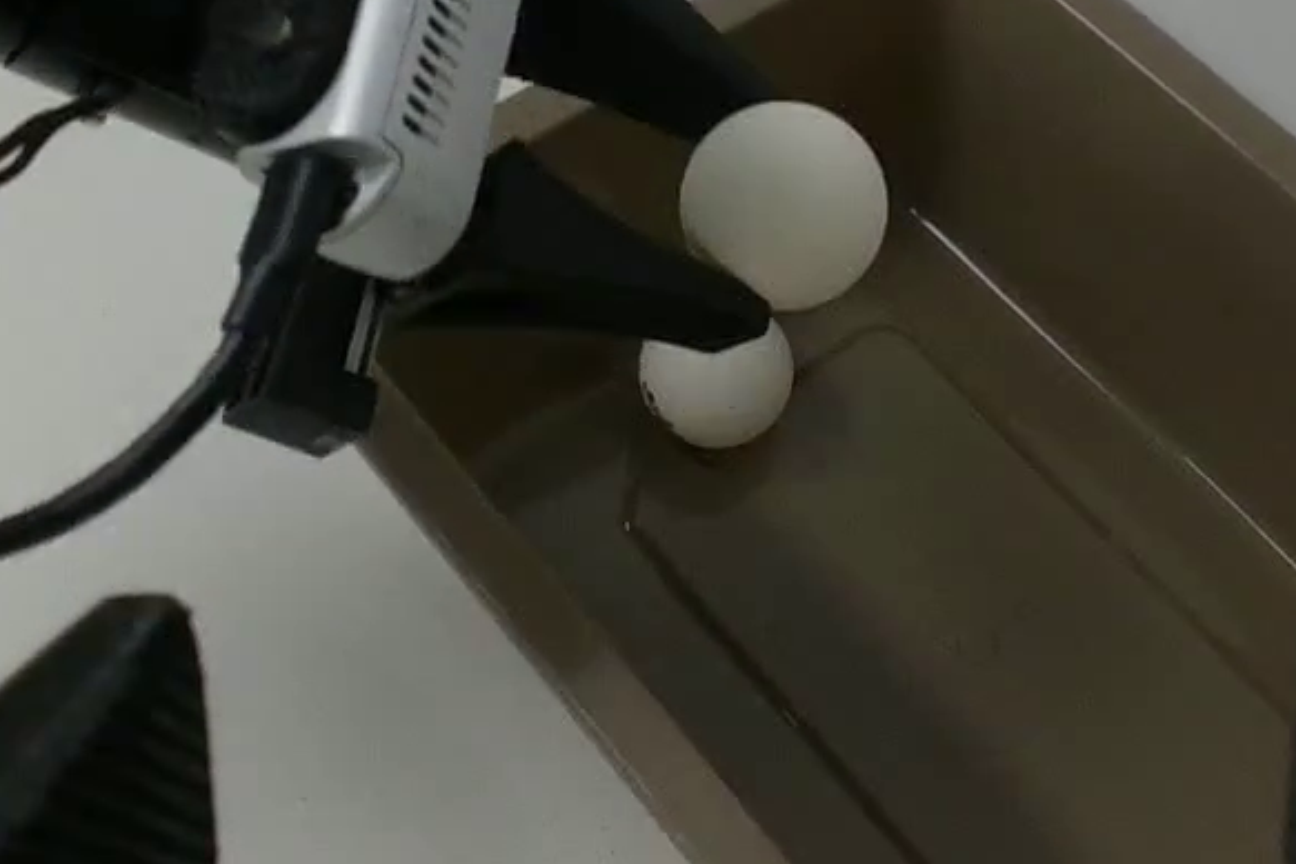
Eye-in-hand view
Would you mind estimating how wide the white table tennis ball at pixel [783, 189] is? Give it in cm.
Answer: Approximately 4.0 centimeters
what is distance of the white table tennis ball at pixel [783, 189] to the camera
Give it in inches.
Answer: Approximately 15.1 inches
